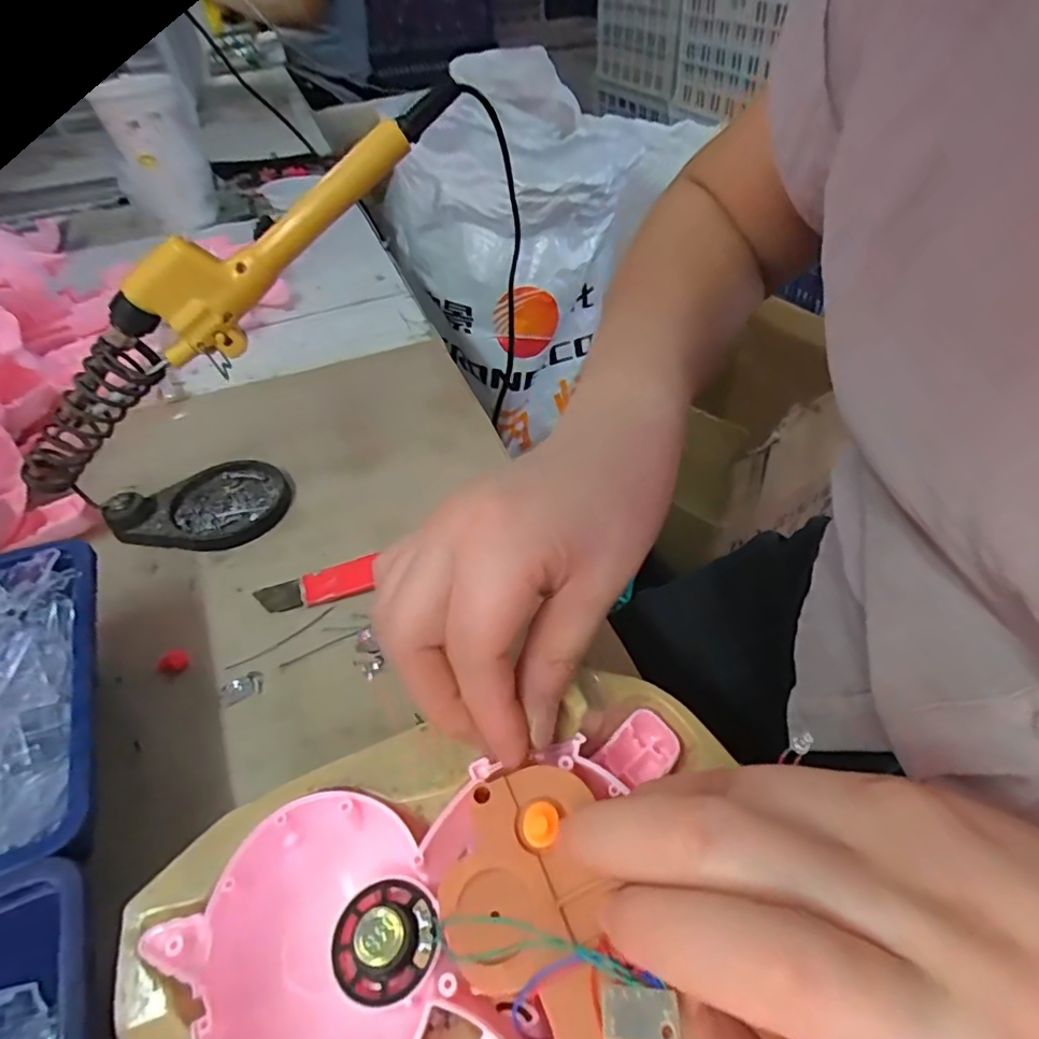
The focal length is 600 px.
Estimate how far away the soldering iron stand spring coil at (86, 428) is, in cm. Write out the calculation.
Endpoints: (150, 348), (28, 501)
True size ≈ 10.0 cm
Size in the image = sqrt((150 - 28)^2 + (501 - 348)^2) = 196 px
Distance from the camera = focal length * true size / size in the image = 600 * 10.0 / 196 = 30.6 cm
